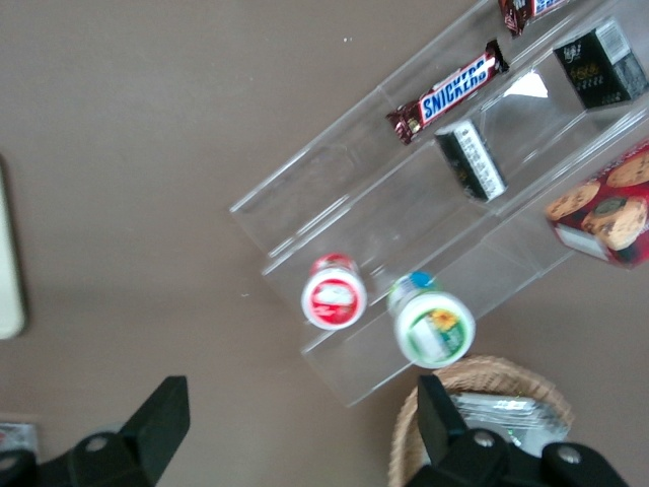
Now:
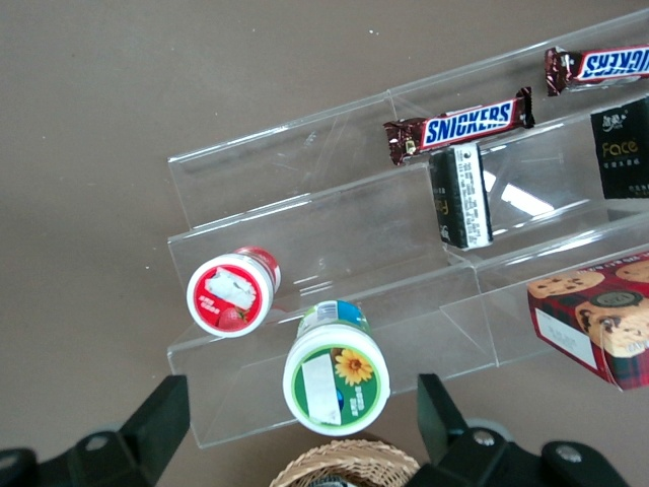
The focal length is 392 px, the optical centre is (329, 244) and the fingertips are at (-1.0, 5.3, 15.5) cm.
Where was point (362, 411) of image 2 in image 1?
[458, 345]
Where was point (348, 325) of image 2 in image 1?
[428, 292]
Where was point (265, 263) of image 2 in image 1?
[343, 266]
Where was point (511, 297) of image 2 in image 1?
[536, 222]
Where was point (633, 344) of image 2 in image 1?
[626, 238]
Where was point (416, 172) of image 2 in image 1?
[427, 150]
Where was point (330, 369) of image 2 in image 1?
[428, 327]
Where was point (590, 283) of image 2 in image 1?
[589, 197]
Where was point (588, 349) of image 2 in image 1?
[598, 249]
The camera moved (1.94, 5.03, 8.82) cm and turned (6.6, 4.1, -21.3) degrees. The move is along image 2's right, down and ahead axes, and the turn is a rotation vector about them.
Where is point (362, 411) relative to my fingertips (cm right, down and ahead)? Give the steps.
Match in image 1: (458, 345)
Lens distortion: small
Without the rotation = (458, 345) rotated by (-6.6, -4.1, 21.3) degrees = (378, 428)
Disparity in y = 428 − 411 = 17 px
Pixels from centre = 428 − 244 = 184 px
Depth = (focal length × move down − pixels from centre × move ahead) / disparity = (392 × 5.03 − 184 × 8.82) / 17 = (1971.76 − 1622.88) / 17 = 348.88 / 17 = 20.5 cm
Right of the camera = (x − centre x) × depth / focal length = (362 − 329) × 20.5 / 392 = 1.7 cm
Down from the camera = (y − centre y) × depth / focal length = (411 − 244) × 20.5 / 392 = 8.7 cm
Offset = (right, down, depth) − fingertips = (1.7, 8.7, 20.5) − (-1.0, 5.3, 15.5) = (2.7, 3.4, 5.0) cm
Between the fingers? no
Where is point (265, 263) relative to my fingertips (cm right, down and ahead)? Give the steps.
Match in image 1: (343, 266)
Lens distortion: small
Without the rotation = (343, 266) rotated by (-6.6, -4.1, 21.3) degrees = (298, 309)
Disparity in y = 309 − 263 = 46 px
Pixels from centre = 309 − 244 = 65 px
Depth = (focal length × move down − pixels from centre × move ahead) / disparity = (392 × 5.03 − 65 × 8.82) / 46 = (1971.76 − 573.3) / 46 = 1398.46 / 46 = 30.4 cm
Right of the camera = (x − centre x) × depth / focal length = (265 − 329) × 30.4 / 392 = -5.0 cm
Down from the camera = (y − centre y) × depth / focal length = (263 − 244) × 30.4 / 392 = 1.5 cm
Offset = (right, down, depth) − fingertips = (-5.0, 1.5, 30.4) − (-1.0, 5.3, 15.5) = (-4.0, -3.8, 14.9) cm
Between the fingers? no
